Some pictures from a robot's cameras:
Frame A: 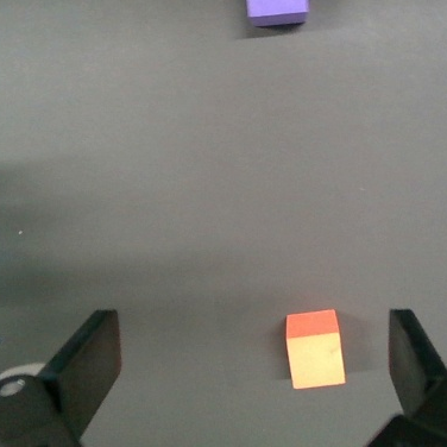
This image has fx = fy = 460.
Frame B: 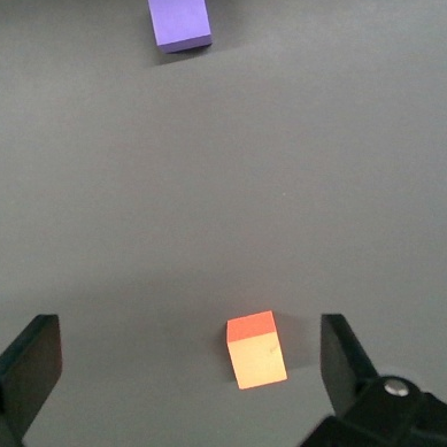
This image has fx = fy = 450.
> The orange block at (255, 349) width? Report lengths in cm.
Approximately 6.5 centimeters
